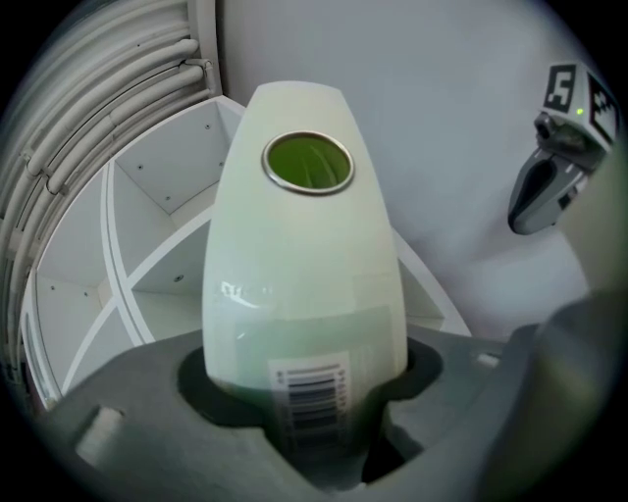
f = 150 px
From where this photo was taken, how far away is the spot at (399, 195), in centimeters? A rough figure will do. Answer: Around 45 cm.
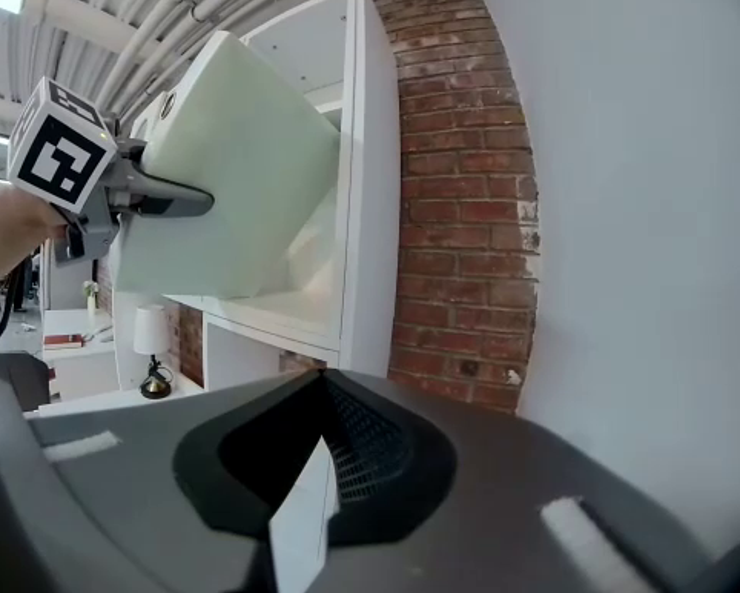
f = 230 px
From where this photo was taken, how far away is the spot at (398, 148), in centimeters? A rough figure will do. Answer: Around 44 cm.
